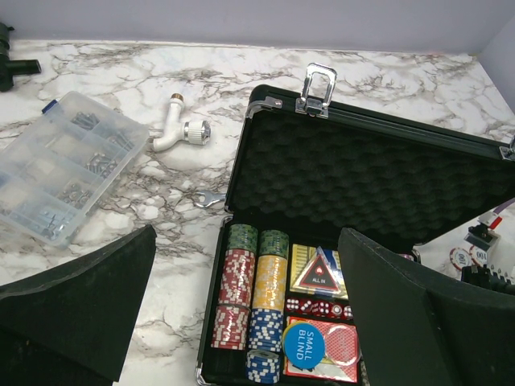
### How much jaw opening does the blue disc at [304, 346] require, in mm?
49 mm

